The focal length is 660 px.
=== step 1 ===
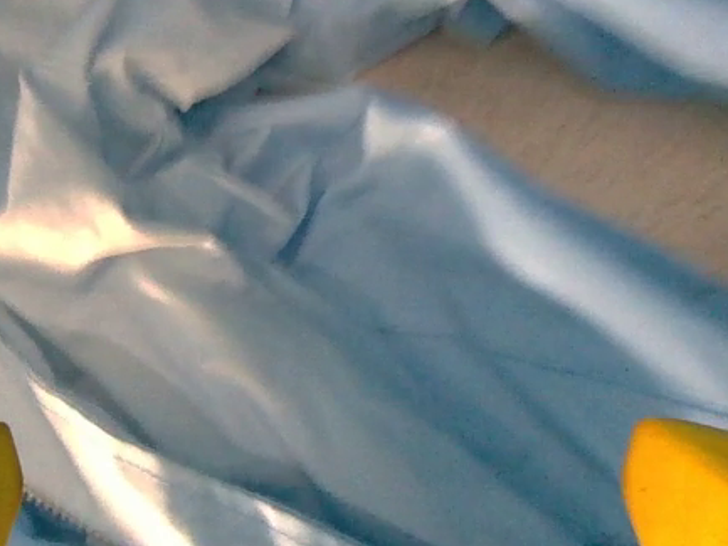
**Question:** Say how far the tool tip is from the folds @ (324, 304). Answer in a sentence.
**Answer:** The distance separating the folds @ (324, 304) from the fingertips is 14.3 centimetres.

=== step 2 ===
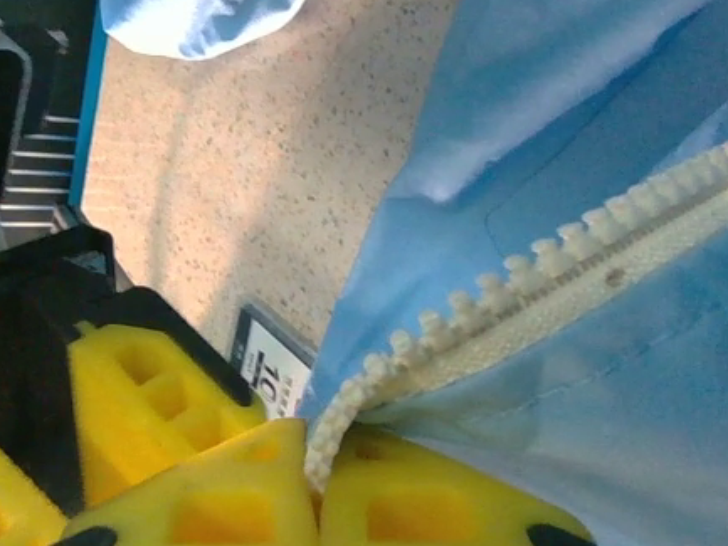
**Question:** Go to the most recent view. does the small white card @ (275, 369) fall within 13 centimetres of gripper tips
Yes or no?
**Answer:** no

